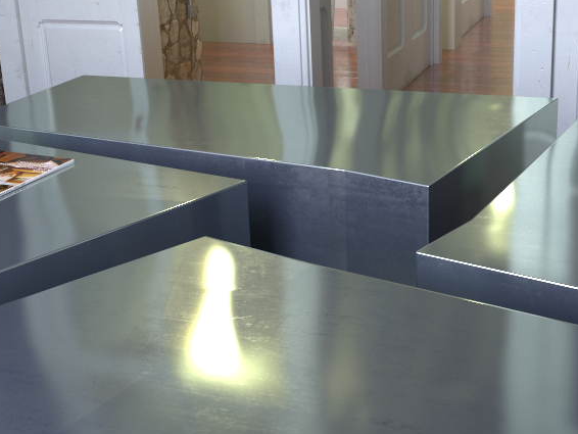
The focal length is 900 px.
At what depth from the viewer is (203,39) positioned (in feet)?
20.6

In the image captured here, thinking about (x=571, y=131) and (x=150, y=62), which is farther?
(x=150, y=62)

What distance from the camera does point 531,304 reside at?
3.57ft

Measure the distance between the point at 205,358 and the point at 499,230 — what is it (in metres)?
0.47

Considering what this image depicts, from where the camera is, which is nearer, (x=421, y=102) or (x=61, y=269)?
(x=61, y=269)

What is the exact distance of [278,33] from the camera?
9.79 feet

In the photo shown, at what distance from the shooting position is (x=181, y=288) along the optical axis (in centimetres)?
109

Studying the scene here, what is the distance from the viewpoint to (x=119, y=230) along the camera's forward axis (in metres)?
1.29

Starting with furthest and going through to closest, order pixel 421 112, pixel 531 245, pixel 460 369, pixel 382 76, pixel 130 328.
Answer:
pixel 382 76, pixel 421 112, pixel 531 245, pixel 130 328, pixel 460 369

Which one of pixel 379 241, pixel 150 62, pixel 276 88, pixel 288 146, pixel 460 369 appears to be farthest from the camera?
pixel 150 62

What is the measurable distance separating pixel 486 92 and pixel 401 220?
331 cm

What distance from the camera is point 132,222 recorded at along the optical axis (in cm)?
130

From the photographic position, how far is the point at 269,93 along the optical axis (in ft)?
6.52

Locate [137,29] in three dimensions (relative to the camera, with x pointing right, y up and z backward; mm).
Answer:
(-541, 670, -3193)

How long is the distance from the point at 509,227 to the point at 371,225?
0.31m

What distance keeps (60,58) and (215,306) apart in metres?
2.55

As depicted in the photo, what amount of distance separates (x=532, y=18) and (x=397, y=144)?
4.22 ft

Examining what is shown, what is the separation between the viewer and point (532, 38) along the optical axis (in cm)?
268

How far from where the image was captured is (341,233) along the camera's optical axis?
1521mm

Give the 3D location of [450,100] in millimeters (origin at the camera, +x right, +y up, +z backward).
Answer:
(337, 242, -1859)

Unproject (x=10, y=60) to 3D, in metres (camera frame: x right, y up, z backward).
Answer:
(-1.06, 0.60, -3.44)

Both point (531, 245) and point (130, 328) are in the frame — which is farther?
point (531, 245)

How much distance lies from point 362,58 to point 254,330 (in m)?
3.31
